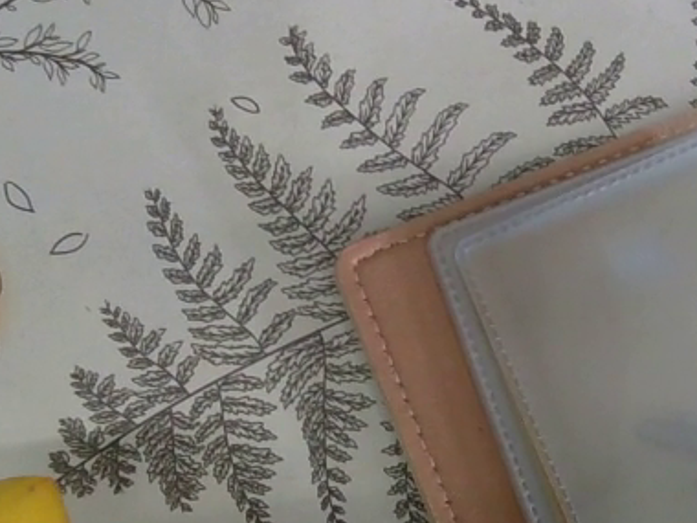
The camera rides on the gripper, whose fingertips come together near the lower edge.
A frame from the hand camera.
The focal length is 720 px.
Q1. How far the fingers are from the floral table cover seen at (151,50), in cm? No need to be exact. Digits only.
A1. 9

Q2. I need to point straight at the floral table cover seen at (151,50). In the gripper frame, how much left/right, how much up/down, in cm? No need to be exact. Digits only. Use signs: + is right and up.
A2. -5, 5

